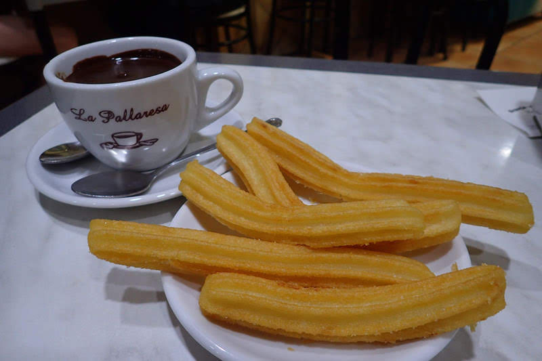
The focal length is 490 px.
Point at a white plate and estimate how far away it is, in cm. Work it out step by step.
Pixel: (89, 165)
Opposite edges: (30, 179), (244, 124)
Size in the image = √((244 - 30)² + (179 - 124)²) = 221 px
Physical size ≈ 13.8 cm
Depth = focal length × physical size / size in the image = 490 × 13.8 / 221 = 30.6 cm
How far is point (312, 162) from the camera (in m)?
0.277
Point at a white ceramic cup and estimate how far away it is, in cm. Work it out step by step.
Pixel: (138, 104)
Opposite edges: (57, 105), (238, 100)
Size in the image = √((238 - 57)² + (105 - 100)²) = 181 px
Physical size ≈ 11.0 cm
Depth = focal length × physical size / size in the image = 490 × 11.0 / 181 = 29.8 cm
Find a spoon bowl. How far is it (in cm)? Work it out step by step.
Pixel: (64, 153)
Opposite edges: (39, 158), (86, 149)
Size in the image = √((86 - 39)² + (158 - 149)²) = 48 px
Physical size ≈ 3.1 cm
Depth = focal length × physical size / size in the image = 490 × 3.1 / 48 = 31.6 cm
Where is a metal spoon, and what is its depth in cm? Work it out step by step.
Pixel: (133, 177)
Opposite edges: (78, 193), (281, 124)
Size in the image = √((281 - 78)² + (193 - 124)²) = 214 px
Physical size ≈ 12.8 cm
Depth = focal length × physical size / size in the image = 490 × 12.8 / 214 = 29.3 cm
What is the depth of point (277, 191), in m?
0.260
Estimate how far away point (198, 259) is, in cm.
22.2
